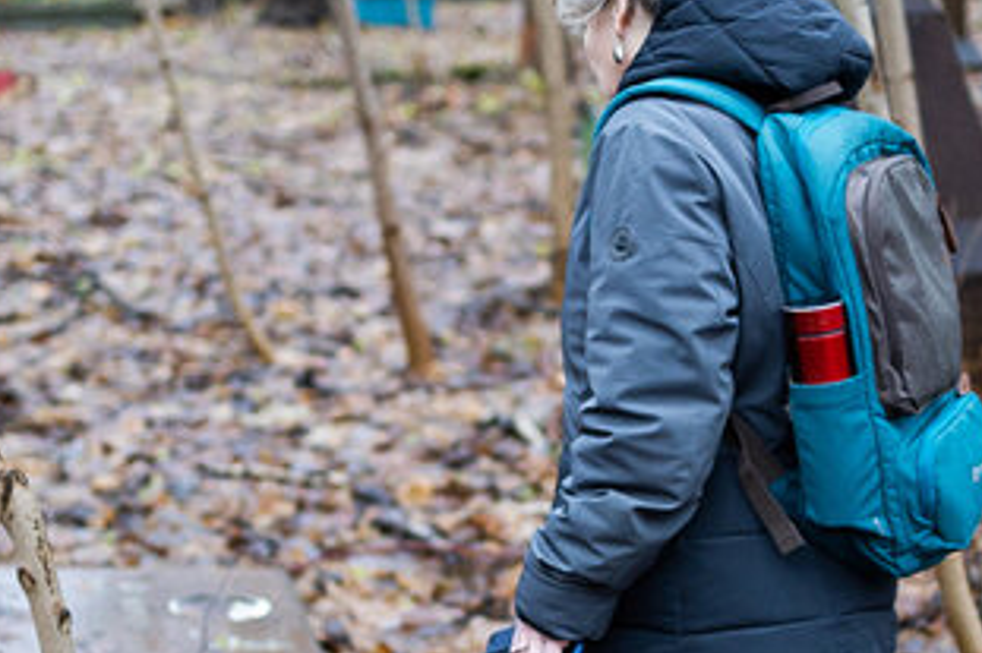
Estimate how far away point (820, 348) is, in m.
2.295
